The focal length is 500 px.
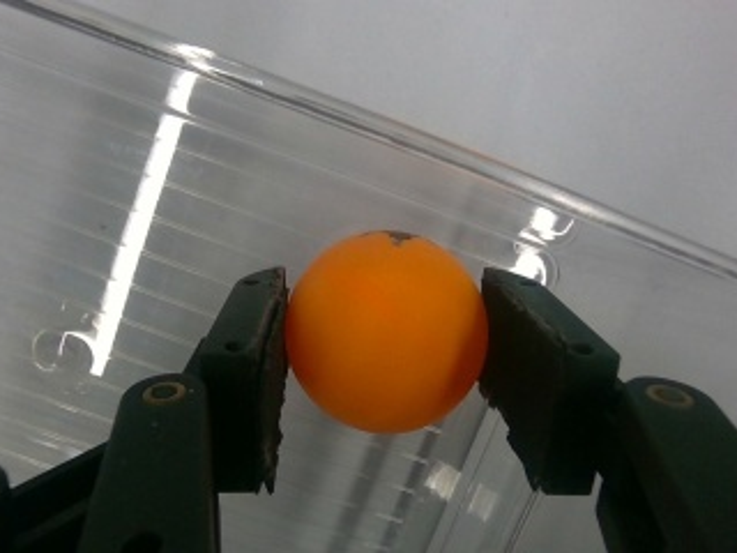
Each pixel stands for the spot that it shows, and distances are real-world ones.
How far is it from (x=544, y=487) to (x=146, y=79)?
141mm

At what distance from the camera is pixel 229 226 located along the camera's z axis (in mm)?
146

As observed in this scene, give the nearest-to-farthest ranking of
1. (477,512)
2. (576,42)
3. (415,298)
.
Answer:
(415,298) → (576,42) → (477,512)

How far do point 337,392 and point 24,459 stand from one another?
0.450ft

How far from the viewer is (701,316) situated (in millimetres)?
157

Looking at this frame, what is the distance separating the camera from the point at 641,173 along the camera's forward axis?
15.0cm

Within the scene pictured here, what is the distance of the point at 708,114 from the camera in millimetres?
148

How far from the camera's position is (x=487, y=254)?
15.1cm

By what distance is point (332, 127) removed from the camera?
0.145 m

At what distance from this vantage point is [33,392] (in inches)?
5.96

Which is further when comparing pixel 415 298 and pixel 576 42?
pixel 576 42

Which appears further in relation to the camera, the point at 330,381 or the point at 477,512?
the point at 477,512

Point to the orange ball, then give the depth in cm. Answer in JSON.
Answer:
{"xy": [385, 332], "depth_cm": 7.6}

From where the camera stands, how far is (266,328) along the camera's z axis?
0.078 meters

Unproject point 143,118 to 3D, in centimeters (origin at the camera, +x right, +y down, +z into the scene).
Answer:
(-6.5, -4.5, 14.0)

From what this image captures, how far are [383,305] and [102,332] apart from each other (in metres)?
0.112

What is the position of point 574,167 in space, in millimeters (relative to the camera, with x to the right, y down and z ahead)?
(60, -32, 150)

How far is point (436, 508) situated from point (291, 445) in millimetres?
51
